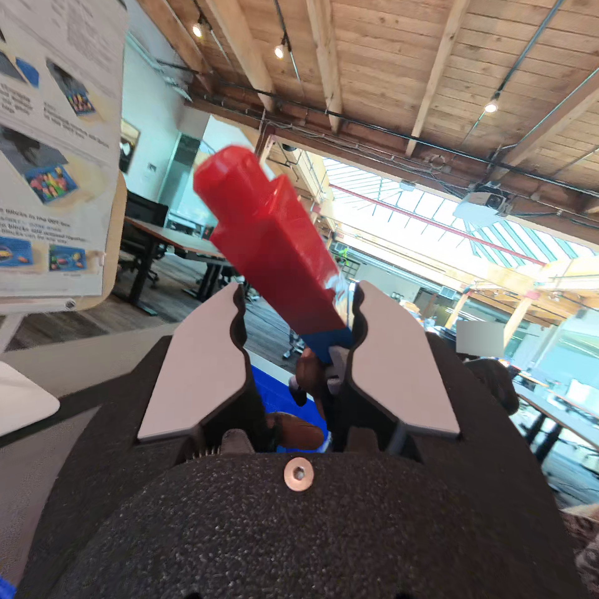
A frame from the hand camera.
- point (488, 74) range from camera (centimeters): 248
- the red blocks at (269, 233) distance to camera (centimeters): 9
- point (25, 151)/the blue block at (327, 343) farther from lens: point (25, 151)
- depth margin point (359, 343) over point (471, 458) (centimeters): 4
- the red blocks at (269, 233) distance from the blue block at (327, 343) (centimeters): 8
